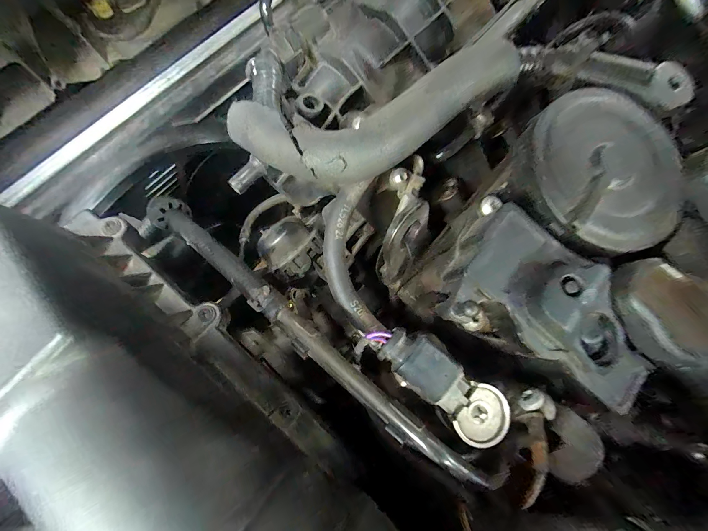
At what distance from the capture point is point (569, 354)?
0.145m

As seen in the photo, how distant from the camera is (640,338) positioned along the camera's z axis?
0.498ft

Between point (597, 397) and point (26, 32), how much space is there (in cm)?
49.9

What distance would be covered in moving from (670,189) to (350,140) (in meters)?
0.178

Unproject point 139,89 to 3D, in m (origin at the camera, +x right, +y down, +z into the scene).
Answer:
(-0.251, -0.206, 0.363)

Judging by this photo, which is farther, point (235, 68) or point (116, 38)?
point (235, 68)

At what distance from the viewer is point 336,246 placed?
0.203 m

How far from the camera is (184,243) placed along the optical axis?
305 millimetres

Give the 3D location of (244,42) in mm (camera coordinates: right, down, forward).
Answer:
(-132, -270, 374)

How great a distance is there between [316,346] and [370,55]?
225 millimetres

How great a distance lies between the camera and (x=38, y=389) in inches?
4.40

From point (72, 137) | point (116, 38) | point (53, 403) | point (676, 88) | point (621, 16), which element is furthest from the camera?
point (72, 137)

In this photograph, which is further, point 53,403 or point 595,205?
point 595,205

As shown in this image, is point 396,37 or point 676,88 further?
point 396,37

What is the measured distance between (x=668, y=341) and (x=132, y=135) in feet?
1.587

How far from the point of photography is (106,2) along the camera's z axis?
30.3 cm

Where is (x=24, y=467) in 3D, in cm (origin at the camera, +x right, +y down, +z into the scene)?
(-11.5, 7.0, 10.8)

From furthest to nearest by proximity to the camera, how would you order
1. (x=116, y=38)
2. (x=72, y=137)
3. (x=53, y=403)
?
(x=72, y=137)
(x=116, y=38)
(x=53, y=403)

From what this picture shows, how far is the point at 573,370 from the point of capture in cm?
14.7

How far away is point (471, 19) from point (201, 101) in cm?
30.8

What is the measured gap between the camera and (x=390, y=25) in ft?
0.793

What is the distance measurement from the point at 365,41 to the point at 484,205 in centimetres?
16.9

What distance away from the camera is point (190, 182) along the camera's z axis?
39.4cm
